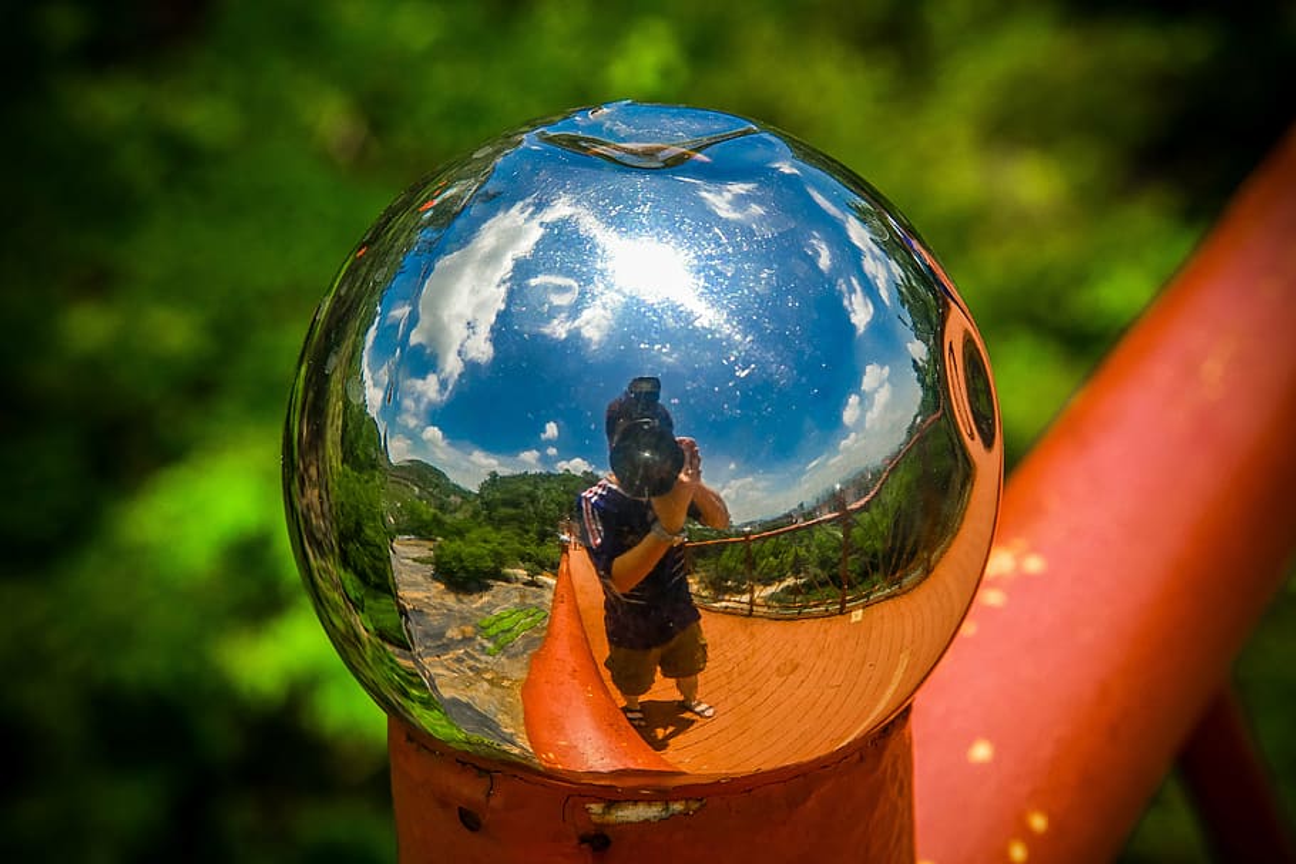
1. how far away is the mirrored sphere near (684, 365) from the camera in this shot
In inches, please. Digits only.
11.1
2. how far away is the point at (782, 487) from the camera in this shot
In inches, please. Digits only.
11.3
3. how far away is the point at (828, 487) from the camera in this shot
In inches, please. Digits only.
11.5
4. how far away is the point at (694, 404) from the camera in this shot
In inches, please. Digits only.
11.1
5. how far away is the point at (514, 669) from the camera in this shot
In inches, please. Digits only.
11.6
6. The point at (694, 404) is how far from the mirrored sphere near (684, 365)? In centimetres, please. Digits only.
0.6
